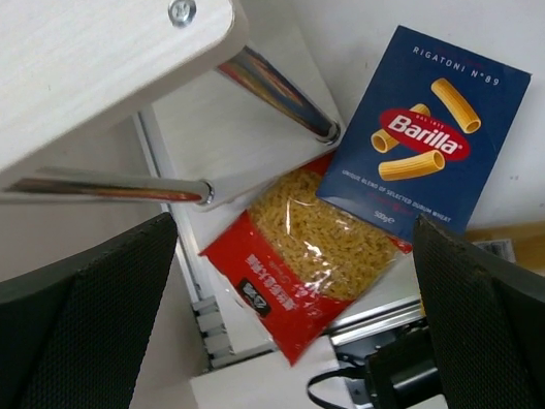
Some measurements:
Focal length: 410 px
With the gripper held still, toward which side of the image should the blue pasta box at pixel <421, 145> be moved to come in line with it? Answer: left
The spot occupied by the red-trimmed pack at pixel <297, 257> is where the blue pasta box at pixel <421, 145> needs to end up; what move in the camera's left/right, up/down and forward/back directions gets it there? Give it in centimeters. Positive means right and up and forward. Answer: -11.8, -12.0, 7.1
